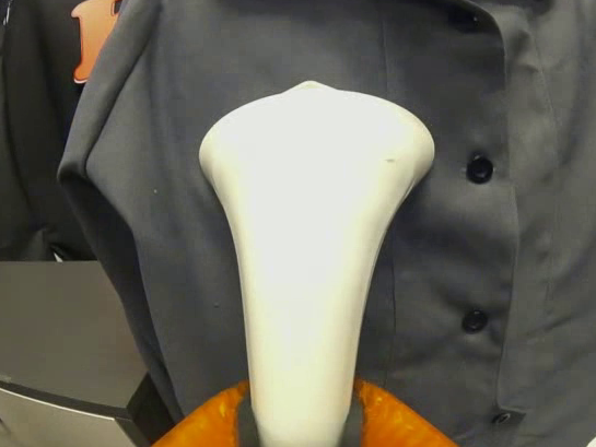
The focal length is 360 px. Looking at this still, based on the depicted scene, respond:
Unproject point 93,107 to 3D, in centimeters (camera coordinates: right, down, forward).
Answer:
(-10.5, -6.9, 15.4)

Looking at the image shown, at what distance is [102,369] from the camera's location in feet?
0.746

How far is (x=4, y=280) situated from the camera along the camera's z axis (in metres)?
0.405

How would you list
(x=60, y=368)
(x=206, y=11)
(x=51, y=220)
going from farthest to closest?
(x=51, y=220) → (x=60, y=368) → (x=206, y=11)

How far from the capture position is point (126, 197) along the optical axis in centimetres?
14.8

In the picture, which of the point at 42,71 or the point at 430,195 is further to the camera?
the point at 42,71

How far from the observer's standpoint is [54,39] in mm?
754

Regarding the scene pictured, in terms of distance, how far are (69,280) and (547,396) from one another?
1.789 ft

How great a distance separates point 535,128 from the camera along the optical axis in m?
0.161

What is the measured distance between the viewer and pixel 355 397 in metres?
0.110

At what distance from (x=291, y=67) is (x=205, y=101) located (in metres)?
0.049

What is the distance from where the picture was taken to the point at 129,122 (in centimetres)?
16.0

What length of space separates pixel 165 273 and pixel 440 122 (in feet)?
0.528

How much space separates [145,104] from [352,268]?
0.142 meters

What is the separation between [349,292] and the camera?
0.115m

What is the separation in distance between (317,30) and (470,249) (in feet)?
0.508

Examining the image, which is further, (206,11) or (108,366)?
(108,366)

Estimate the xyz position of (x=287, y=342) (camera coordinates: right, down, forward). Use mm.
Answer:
(-4, 44, 109)

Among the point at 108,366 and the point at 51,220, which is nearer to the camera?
the point at 108,366

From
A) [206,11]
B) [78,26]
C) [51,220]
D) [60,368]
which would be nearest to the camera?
[206,11]

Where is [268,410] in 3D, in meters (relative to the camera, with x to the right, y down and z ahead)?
(-0.010, 0.069, 0.100)

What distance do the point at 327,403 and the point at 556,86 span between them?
0.223 m

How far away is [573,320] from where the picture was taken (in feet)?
0.572
